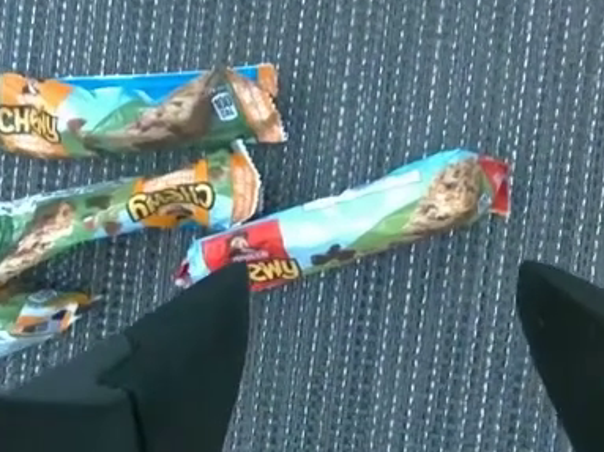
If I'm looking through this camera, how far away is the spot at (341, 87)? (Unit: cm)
21.1 centimeters
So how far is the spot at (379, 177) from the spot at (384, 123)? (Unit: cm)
2.2 centimeters
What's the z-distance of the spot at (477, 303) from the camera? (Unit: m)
0.206 meters
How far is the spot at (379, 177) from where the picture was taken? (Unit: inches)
8.2 inches
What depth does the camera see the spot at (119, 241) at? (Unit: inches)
9.1 inches
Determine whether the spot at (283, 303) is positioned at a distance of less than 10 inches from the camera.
yes
